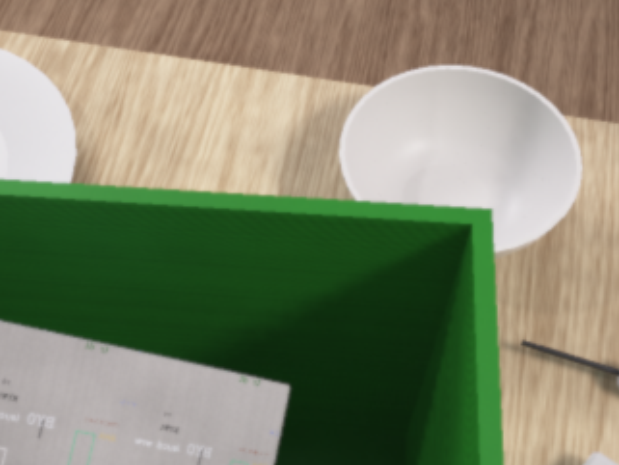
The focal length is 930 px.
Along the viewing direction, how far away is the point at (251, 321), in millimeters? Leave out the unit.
431
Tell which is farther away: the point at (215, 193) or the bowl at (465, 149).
bowl at (465, 149)
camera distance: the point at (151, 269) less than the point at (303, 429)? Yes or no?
yes
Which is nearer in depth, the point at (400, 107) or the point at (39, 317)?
point at (39, 317)
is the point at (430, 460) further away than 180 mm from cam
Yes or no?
yes
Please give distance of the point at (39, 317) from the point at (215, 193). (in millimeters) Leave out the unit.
139
